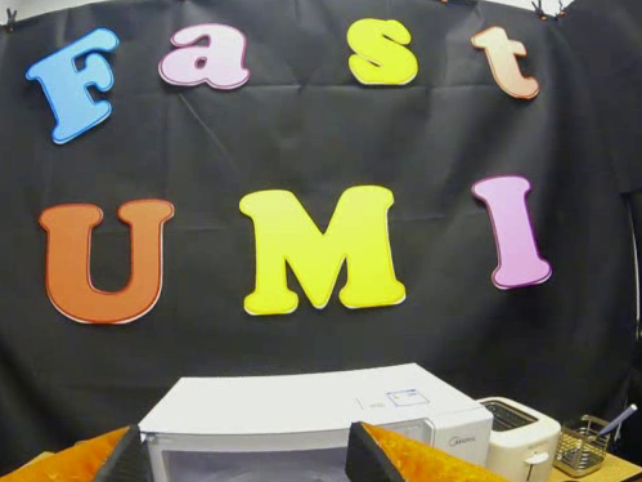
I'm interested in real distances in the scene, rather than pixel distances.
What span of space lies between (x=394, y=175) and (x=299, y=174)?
222 millimetres

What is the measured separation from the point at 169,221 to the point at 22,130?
46.8 cm

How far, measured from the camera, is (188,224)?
0.825 metres

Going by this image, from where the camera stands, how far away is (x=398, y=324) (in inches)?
33.71

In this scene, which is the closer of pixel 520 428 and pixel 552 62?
pixel 520 428

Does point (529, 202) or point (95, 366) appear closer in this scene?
point (95, 366)

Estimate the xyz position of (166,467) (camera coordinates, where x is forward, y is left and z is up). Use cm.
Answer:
(37.0, 16.1, -28.8)

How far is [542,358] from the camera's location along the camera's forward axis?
83.1 cm

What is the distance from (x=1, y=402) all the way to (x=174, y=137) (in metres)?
0.807

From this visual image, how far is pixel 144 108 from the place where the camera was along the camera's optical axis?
849 millimetres

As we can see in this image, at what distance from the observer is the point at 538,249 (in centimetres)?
88.8

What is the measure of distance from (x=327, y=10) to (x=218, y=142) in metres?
0.559

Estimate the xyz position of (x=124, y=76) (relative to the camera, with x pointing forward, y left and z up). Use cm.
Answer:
(85.1, 46.6, 46.6)

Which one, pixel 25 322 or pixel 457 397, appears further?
pixel 25 322

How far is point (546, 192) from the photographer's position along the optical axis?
0.899 m

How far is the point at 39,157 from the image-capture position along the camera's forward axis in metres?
0.766

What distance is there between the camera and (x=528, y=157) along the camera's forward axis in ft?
3.047
